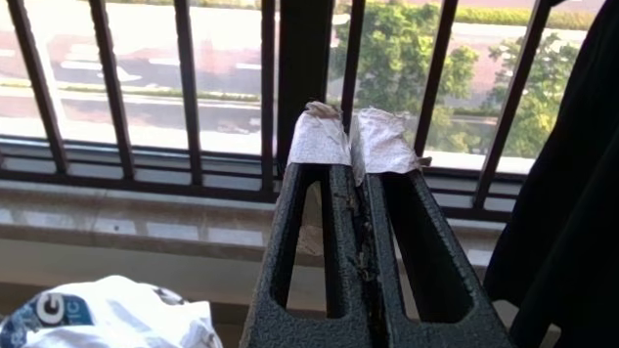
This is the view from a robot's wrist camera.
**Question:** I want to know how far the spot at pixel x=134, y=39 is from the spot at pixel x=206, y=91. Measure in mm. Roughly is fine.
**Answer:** About 153 mm, straight-line.

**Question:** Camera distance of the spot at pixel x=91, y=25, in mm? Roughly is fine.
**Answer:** Roughly 1008 mm.

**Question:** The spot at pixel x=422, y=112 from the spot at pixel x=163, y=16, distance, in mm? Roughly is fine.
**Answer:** roughly 448 mm

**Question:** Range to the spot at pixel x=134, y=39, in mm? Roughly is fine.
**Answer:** Depth: 1027 mm.

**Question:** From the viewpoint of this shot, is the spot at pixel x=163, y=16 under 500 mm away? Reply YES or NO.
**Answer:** NO

